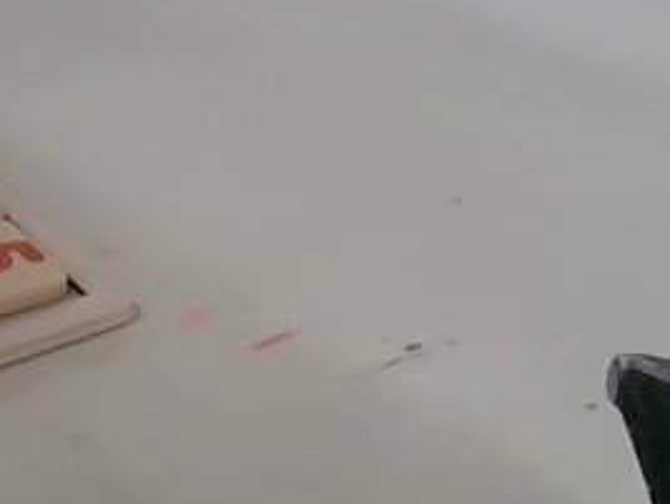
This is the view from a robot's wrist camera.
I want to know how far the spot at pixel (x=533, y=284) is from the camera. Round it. 0.25 metres
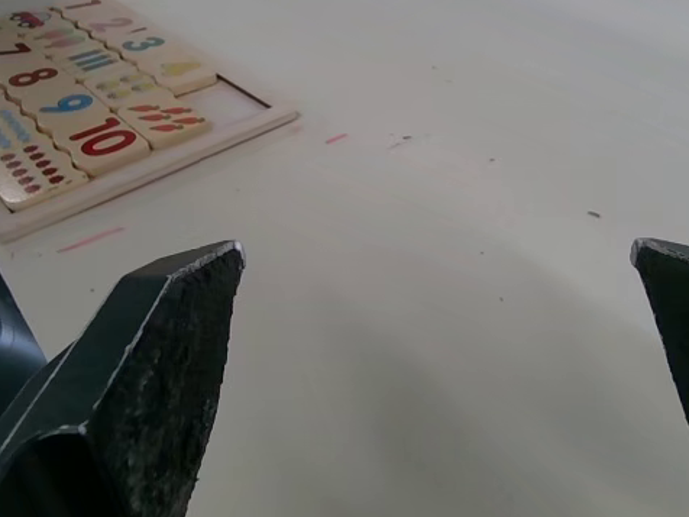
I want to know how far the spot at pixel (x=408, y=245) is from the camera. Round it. 0.20 metres
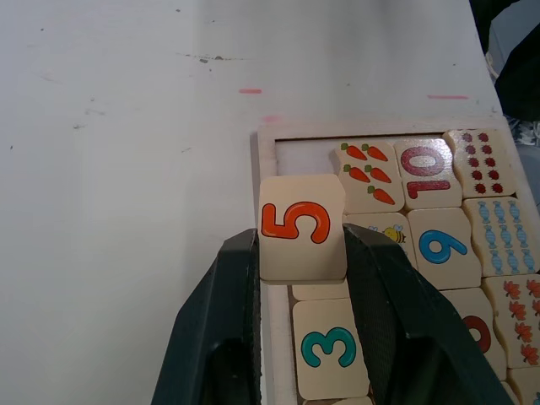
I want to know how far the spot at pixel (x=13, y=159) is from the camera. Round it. 0.16 metres
